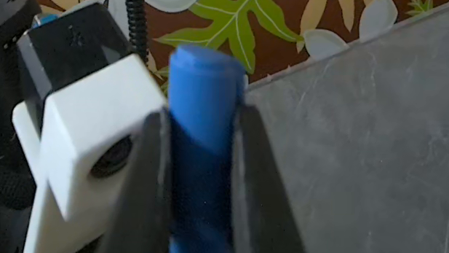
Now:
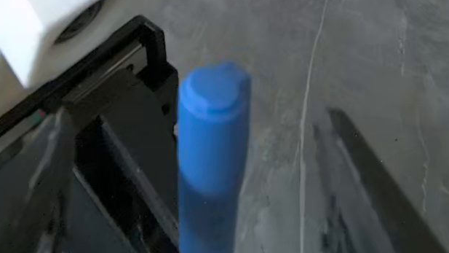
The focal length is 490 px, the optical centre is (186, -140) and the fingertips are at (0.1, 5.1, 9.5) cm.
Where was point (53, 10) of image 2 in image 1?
[88, 138]
